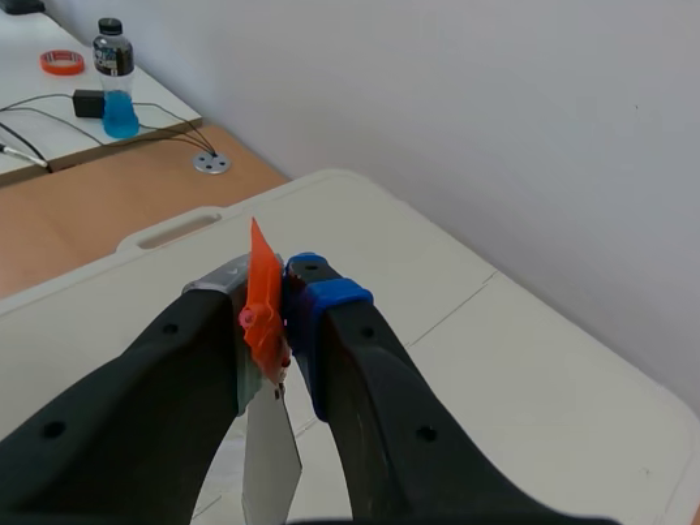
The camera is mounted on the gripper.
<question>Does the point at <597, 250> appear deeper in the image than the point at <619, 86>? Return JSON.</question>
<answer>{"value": true}</answer>
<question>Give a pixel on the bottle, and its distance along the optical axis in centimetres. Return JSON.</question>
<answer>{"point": [112, 78], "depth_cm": 93}</answer>
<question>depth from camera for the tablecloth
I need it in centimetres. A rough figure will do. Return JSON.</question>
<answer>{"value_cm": null}</answer>
